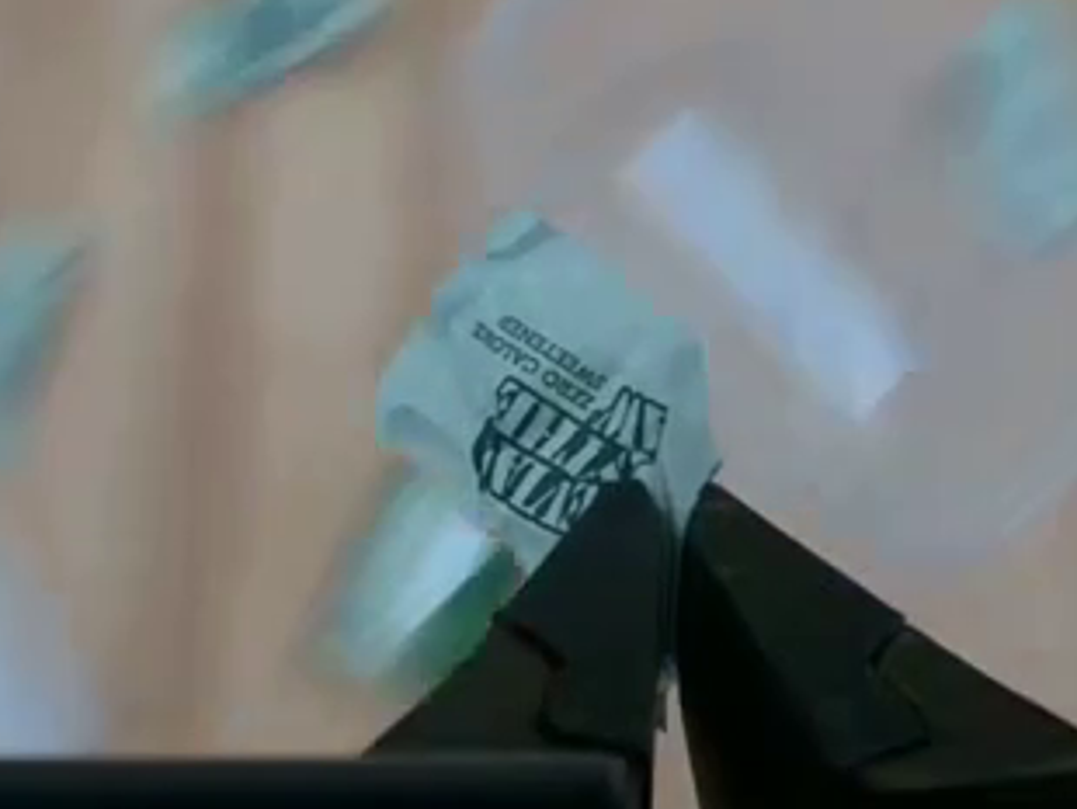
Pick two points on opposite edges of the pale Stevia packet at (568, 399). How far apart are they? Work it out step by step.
Physical size ≈ 2.9 cm
Edge pixels: (472, 509), (648, 308)
Size in pixels = √((648 - 472)² + (509 - 308)²) = 267 px
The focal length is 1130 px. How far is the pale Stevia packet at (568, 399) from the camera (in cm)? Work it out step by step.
Distance from the camera = focal length × physical size / size in pixels = 1130 × 2.9 / 267 = 12.3 cm
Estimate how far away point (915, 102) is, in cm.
27.3
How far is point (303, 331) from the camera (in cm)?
26.8
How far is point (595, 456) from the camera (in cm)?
11.5
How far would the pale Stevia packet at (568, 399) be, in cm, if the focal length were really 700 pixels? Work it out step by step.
Distance from the camera = focal length × physical size / size in pixels = 700 × 2.9 / 267 = 7.6 cm
